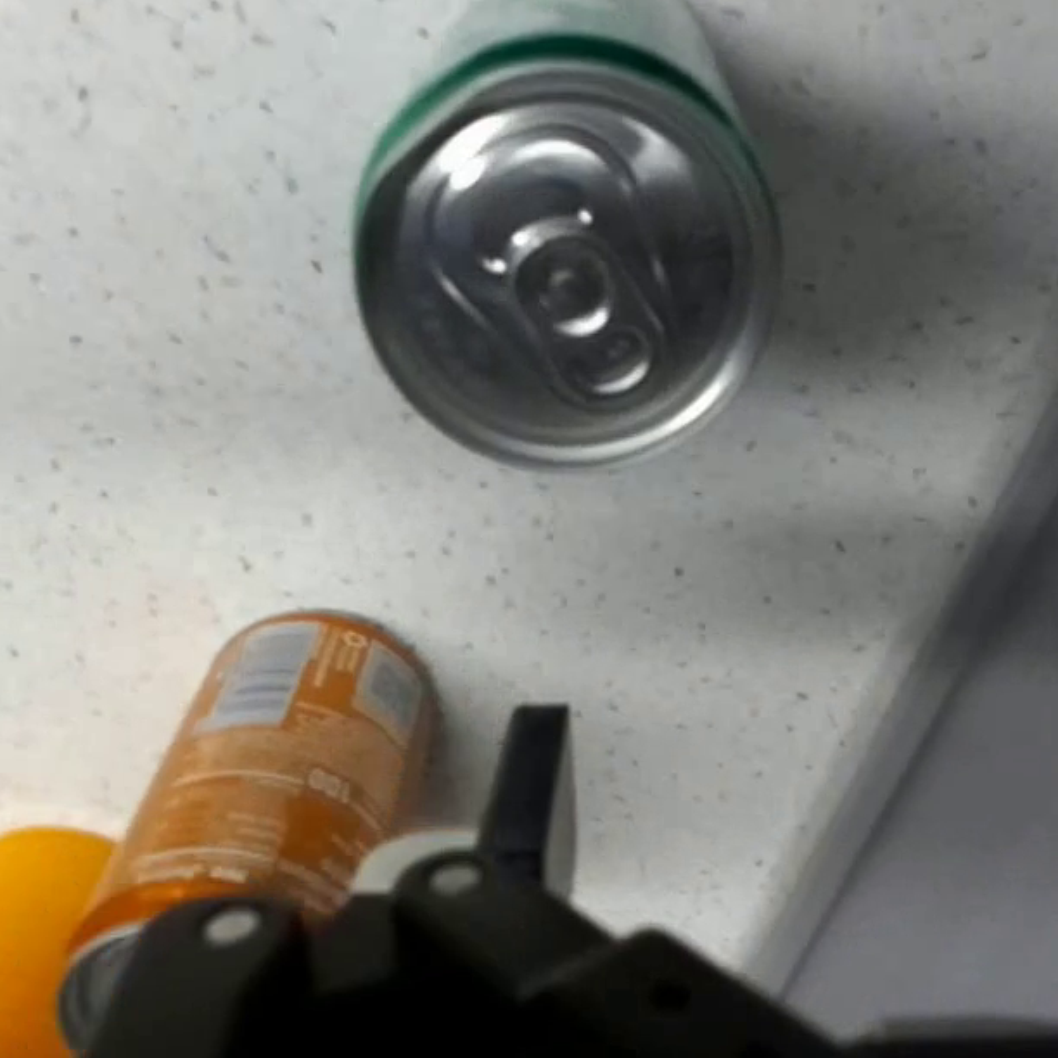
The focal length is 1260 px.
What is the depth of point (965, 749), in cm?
33.4
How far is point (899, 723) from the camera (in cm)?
30.9
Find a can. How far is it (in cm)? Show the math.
Pixel: (567, 216)
Opposite edges: (356, 233), (777, 233)
Size in the image = 777 - 356 = 421 px
Physical size ≈ 5.2 cm
Depth = focal length × physical size / size in the image = 1260 × 5.2 / 421 = 15.6 cm
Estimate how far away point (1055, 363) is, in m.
0.281
